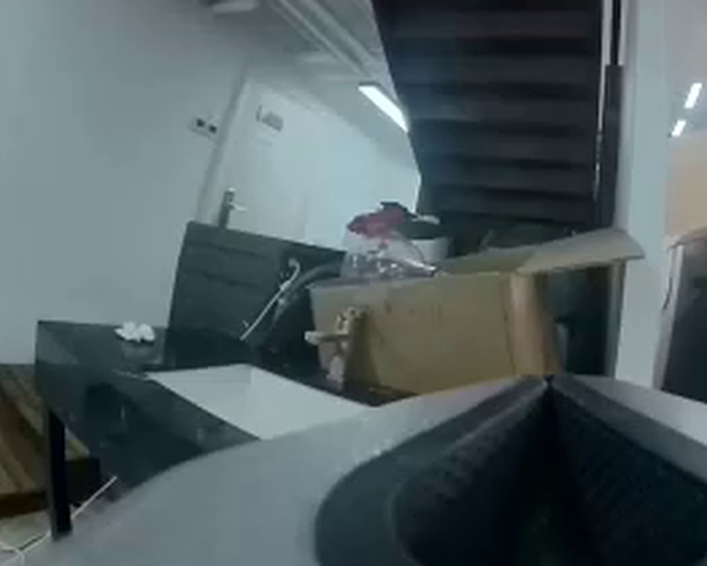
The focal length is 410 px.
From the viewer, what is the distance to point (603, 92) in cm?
178.3

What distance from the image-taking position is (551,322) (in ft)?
3.448

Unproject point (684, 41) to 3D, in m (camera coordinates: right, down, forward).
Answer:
(4.665, -3.552, 3.922)

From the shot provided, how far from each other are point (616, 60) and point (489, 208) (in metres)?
1.501

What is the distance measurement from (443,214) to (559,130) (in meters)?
1.293

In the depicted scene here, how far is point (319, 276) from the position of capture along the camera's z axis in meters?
1.417

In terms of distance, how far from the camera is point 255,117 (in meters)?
3.416

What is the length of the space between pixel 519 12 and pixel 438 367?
6.205ft

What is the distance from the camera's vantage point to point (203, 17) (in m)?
2.739

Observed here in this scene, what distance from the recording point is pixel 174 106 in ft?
9.319

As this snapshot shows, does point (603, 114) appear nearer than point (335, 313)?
No

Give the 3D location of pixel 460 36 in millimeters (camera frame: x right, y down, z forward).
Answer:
(488, -1334, 1927)

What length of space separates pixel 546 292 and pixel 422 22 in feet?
5.969

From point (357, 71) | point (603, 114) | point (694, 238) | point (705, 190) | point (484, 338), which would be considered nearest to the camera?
point (484, 338)

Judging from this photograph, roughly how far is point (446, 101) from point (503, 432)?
2.656 meters

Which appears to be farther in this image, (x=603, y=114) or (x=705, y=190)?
(x=603, y=114)

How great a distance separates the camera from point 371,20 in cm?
268.6

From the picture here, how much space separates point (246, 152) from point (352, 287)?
278.1cm

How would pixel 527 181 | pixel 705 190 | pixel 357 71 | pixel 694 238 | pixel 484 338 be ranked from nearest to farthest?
pixel 484 338, pixel 694 238, pixel 705 190, pixel 527 181, pixel 357 71

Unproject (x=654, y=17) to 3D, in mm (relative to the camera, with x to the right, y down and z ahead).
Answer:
(833, -785, 800)

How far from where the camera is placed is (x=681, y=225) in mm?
1797

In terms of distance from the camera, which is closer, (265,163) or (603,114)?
(603,114)

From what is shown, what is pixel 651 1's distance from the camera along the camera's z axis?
80.2 centimetres
